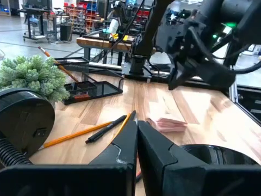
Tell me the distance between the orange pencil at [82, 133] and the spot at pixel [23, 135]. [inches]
5.1
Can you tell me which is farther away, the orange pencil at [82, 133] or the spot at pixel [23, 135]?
orange pencil at [82, 133]
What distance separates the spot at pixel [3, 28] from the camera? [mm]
5214
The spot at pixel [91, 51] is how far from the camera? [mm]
2123
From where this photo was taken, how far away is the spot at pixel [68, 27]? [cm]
468.2
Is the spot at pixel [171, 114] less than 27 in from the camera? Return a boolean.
true
